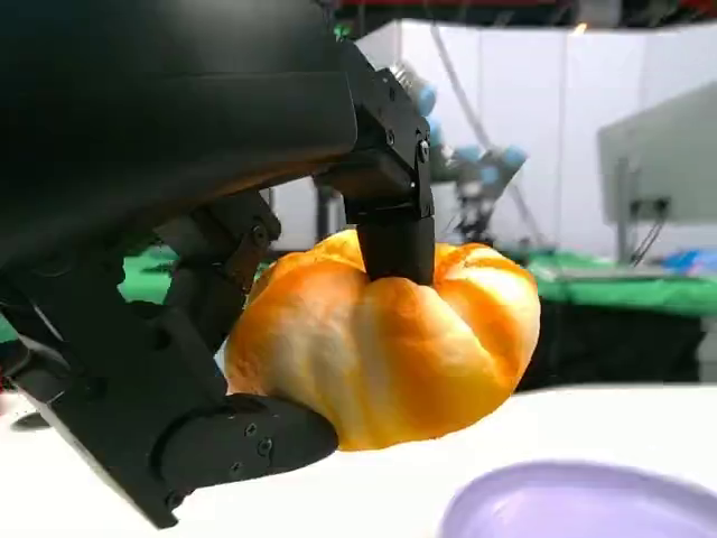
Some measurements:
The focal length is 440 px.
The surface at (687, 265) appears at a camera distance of 46.3 inches.
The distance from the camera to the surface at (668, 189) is 51.2 inches.
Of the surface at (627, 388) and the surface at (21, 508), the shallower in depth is the surface at (21, 508).
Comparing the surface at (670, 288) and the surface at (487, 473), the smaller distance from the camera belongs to the surface at (487, 473).
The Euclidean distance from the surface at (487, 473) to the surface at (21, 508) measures 12.9 inches.
